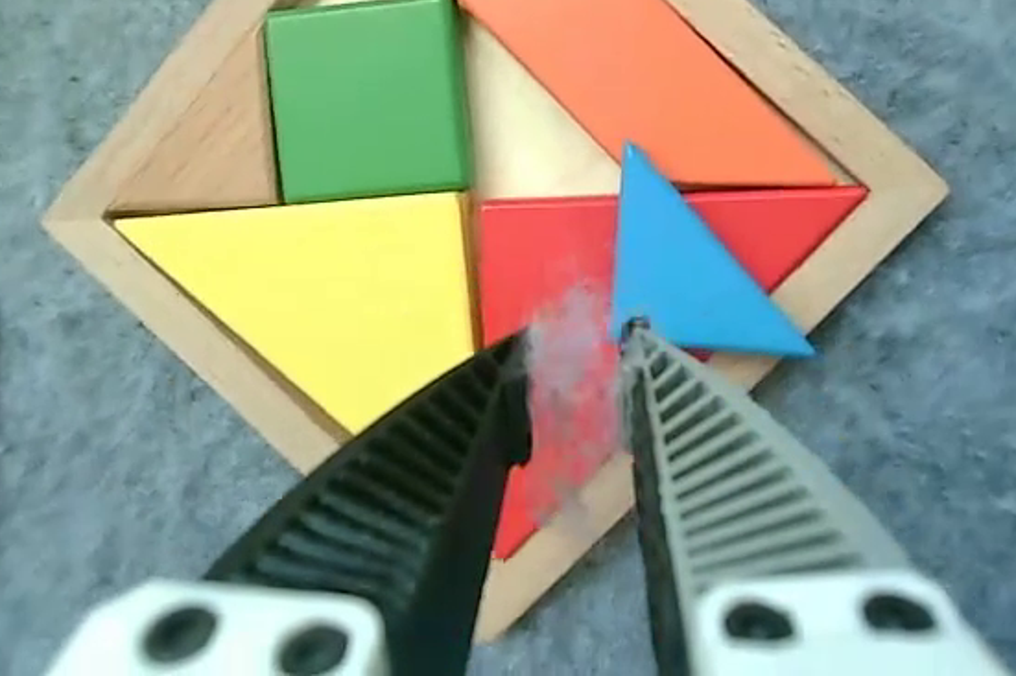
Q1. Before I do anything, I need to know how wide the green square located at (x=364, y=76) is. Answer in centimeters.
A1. It's about 3.5 cm across.

